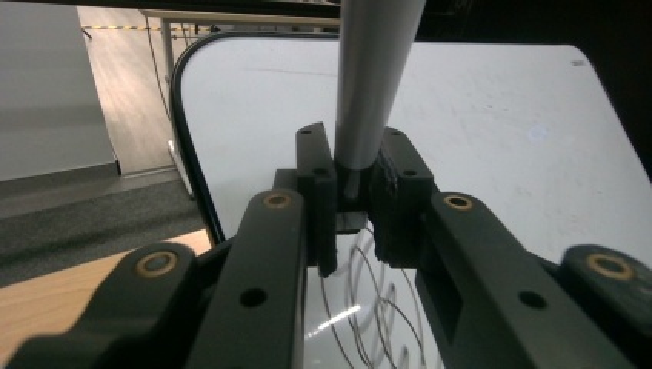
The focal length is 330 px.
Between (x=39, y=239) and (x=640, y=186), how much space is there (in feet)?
4.641

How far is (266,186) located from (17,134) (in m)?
1.355

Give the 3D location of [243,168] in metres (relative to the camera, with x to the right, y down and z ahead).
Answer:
(-0.031, -0.006, 0.124)

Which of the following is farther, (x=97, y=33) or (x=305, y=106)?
(x=97, y=33)

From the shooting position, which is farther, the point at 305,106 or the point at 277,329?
the point at 305,106

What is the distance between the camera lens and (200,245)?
36.3cm

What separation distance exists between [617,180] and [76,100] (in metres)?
1.396

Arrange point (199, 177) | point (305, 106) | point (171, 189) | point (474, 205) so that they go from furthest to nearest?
point (171, 189), point (305, 106), point (199, 177), point (474, 205)

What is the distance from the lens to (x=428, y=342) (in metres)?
0.142

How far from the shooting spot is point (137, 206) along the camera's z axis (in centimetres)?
122.8

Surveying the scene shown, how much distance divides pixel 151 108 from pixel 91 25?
1400mm

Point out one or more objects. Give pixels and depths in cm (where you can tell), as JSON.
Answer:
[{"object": "scribble", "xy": [369, 308], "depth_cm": 13.4}, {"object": "grey marker", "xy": [372, 85]}]

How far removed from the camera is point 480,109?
0.697 feet

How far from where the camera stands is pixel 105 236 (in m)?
1.100

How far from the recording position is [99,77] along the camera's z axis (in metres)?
1.953

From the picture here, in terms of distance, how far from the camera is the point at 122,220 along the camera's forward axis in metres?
1.165

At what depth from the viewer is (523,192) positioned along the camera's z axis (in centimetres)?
20.9

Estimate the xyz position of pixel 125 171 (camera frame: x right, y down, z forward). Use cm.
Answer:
(-81.4, -5.4, 134.6)
